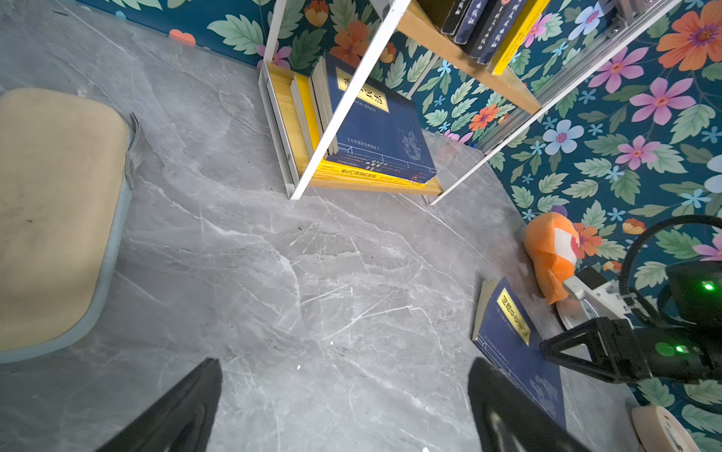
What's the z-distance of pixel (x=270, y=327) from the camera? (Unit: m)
0.231
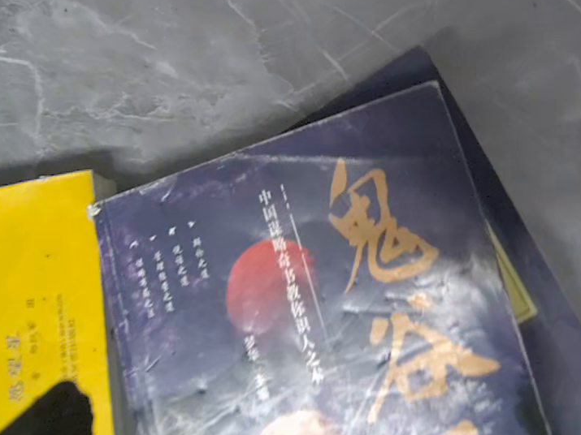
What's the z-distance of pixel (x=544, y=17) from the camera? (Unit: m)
0.215
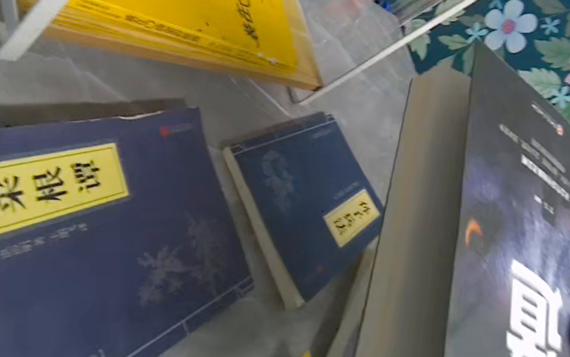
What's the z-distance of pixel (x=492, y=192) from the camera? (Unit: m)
0.234
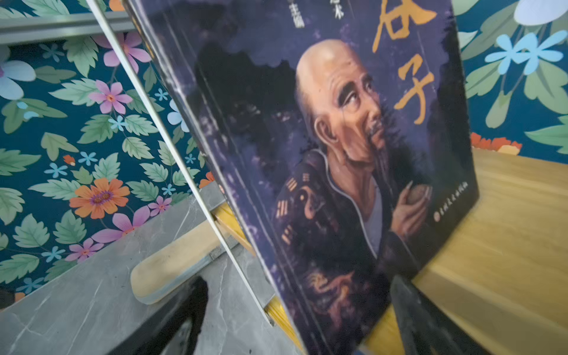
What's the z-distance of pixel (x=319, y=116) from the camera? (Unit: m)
0.094
